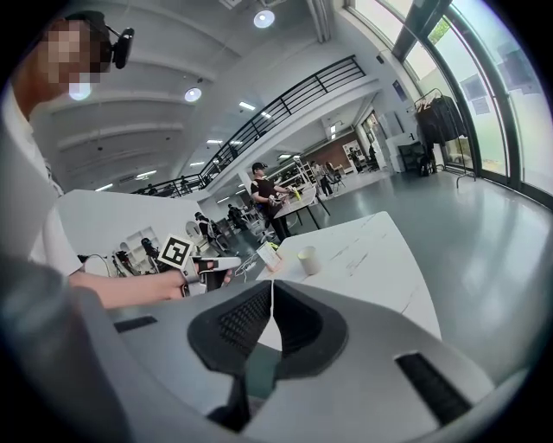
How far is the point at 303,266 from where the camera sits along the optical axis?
0.517 meters

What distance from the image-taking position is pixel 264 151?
412.3 centimetres

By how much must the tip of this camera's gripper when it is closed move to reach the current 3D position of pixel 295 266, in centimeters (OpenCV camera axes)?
(10.8, 19.1, 52.6)

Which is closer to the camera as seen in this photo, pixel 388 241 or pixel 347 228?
pixel 388 241

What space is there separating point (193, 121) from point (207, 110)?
2.925 feet

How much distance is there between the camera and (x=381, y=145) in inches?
127.65

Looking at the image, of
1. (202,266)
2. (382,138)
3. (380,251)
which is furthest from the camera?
(382,138)

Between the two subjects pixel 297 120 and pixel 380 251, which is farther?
pixel 297 120

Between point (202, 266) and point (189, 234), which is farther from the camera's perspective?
point (189, 234)

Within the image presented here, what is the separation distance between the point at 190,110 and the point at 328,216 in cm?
704.4

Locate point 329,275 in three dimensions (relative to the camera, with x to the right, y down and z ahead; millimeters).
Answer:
(208, 225, 462)

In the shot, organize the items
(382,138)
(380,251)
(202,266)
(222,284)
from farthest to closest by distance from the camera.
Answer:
(382,138) → (380,251) → (222,284) → (202,266)

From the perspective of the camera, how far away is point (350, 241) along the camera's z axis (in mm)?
572

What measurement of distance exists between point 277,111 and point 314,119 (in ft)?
4.533

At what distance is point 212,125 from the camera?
568.9cm

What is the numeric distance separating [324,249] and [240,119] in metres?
8.131

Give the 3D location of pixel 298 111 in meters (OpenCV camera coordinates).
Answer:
(0.649, -3.028, 3.112)

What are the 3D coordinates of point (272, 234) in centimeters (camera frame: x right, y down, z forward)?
(-8.6, 45.1, 354.2)

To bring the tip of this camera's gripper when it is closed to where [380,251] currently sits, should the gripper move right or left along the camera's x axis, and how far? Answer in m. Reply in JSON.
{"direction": "right", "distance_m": 0.406}

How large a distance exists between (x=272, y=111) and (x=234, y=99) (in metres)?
2.592

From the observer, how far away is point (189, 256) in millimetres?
253

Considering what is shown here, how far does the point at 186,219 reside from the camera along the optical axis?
360.5cm

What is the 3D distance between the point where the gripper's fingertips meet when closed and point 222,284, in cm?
29.2

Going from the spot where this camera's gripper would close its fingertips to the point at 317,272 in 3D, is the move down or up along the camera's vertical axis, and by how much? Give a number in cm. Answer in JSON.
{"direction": "down", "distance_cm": 17.8}

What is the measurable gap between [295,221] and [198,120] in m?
6.557

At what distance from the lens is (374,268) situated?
368 millimetres

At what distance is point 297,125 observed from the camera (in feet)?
11.050
